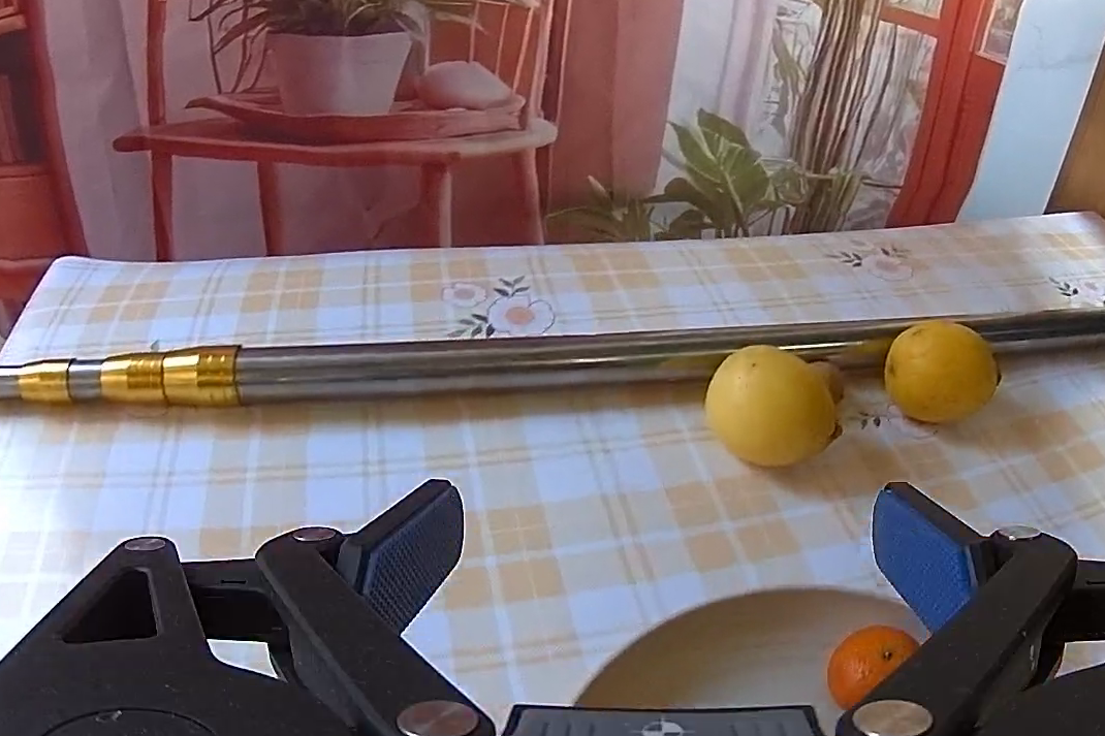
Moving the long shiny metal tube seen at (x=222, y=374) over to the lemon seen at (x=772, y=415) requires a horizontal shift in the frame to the right.
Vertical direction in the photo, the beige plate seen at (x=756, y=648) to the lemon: up.
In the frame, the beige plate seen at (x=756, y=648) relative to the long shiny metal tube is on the right.
